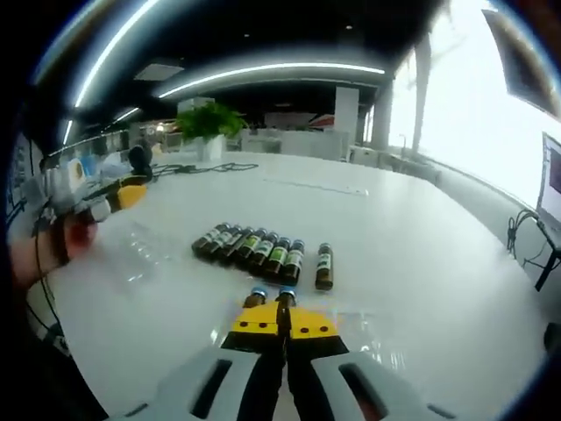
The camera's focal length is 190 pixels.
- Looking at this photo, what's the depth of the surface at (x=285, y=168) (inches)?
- 28.1 in
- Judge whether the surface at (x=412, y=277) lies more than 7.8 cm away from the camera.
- yes
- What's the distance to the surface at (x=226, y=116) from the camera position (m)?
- 0.771 m
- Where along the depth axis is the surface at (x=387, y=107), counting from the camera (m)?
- 3.517 m
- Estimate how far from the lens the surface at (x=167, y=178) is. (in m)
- 0.549 m
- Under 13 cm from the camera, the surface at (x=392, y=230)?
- no
